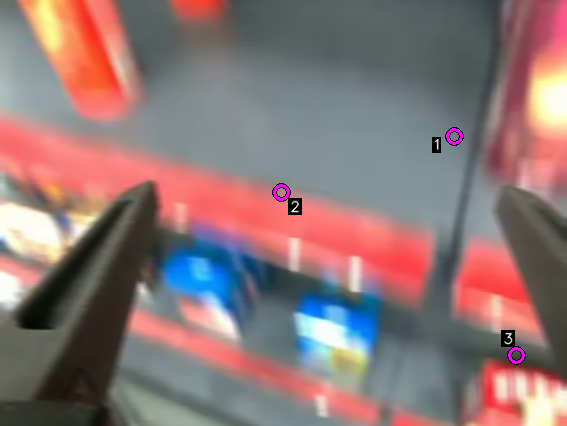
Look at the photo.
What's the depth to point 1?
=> about 31.2 cm
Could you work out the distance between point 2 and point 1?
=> about 13.2 cm
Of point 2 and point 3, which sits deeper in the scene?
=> point 3
